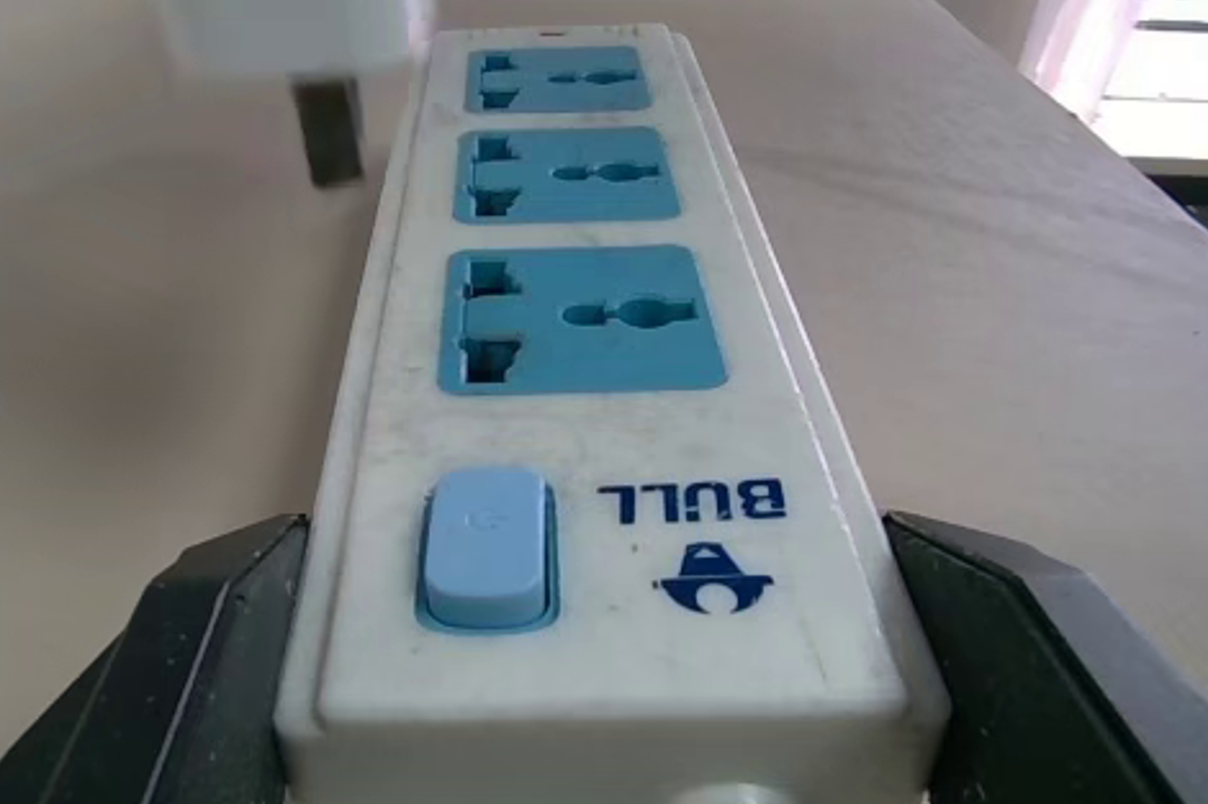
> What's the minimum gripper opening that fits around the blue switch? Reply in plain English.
Probably around 1.2 cm.
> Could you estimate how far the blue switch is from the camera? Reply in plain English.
Maybe 9.1 cm.
